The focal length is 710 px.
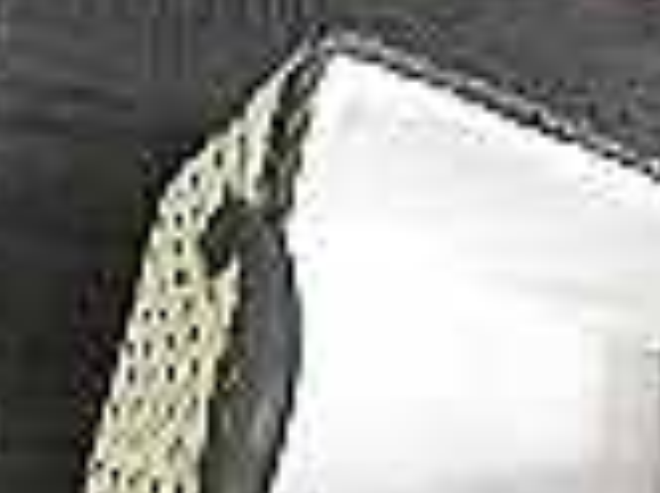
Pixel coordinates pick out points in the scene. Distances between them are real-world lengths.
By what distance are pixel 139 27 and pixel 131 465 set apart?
0.253 m

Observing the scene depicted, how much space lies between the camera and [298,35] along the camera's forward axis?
462 mm

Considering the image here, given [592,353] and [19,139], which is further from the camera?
[592,353]

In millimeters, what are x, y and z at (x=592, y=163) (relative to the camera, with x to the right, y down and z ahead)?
(102, -33, 303)

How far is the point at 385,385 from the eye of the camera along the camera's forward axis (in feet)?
1.377

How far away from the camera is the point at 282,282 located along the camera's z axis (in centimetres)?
18.6

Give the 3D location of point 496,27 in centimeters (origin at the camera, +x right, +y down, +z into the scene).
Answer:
(11.8, -15.8, 54.9)

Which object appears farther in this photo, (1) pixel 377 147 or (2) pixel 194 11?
(2) pixel 194 11

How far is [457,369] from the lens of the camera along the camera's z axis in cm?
44.6

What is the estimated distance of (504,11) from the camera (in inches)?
21.87

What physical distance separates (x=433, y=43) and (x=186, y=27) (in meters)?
0.180

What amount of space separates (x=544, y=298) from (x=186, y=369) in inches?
10.67

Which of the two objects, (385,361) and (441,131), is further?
(385,361)

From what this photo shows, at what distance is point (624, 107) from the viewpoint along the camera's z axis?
594 mm

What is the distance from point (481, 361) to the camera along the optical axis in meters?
0.456

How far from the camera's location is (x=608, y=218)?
33.6 cm

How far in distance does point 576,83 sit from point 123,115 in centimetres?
35.2

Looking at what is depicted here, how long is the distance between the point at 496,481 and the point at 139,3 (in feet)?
1.164

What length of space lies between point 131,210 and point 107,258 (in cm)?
3.1

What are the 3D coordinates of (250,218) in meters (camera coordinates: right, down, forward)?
(-0.025, -0.009, 0.220)

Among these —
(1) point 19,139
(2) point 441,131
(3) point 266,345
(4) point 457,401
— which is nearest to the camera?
(3) point 266,345

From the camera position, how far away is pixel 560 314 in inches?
19.14

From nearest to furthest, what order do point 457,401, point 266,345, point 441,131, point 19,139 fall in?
point 266,345, point 441,131, point 19,139, point 457,401
